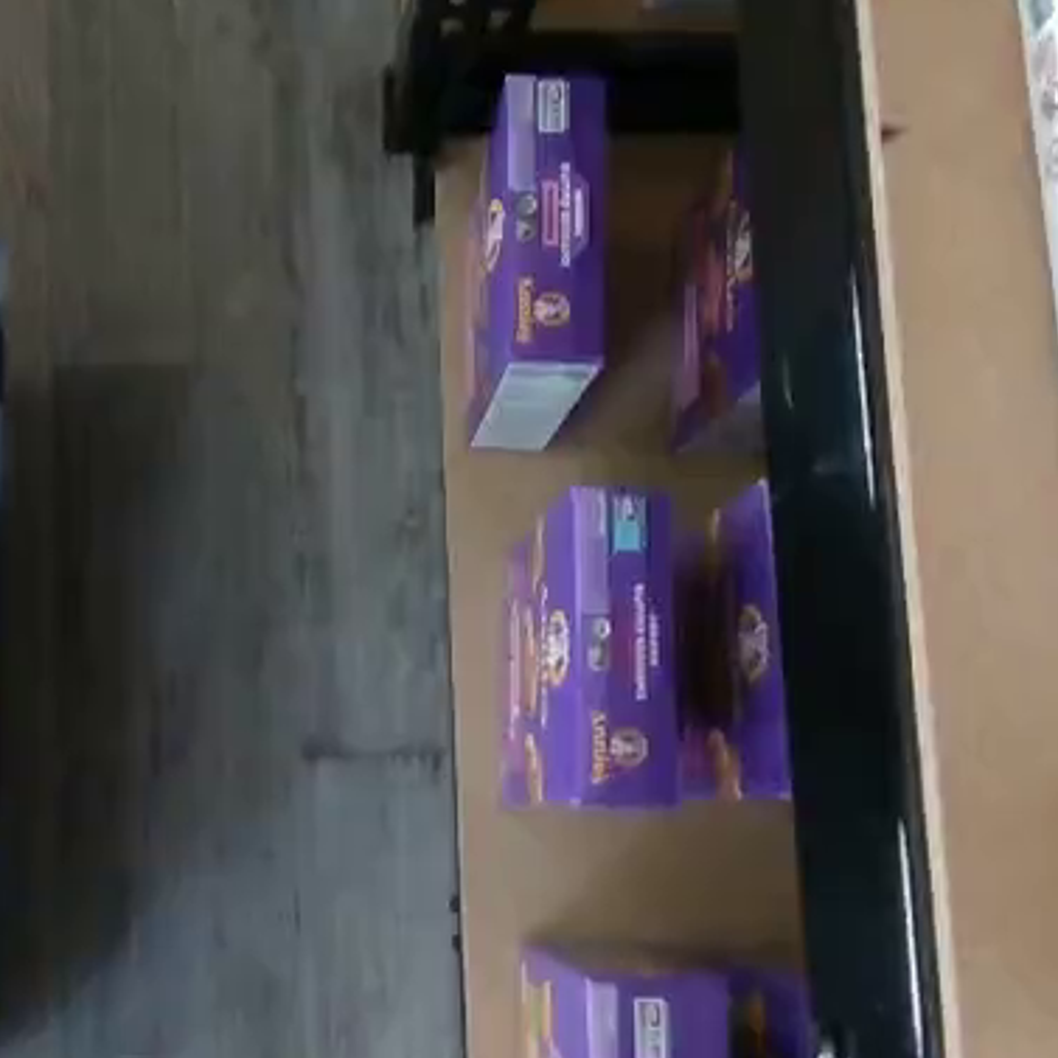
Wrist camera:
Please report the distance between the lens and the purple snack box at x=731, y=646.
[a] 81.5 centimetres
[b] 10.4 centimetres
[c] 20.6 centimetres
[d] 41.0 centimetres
[a] 81.5 centimetres
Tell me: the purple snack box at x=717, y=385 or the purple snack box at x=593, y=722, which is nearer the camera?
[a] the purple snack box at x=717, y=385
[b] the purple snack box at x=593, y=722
[b] the purple snack box at x=593, y=722
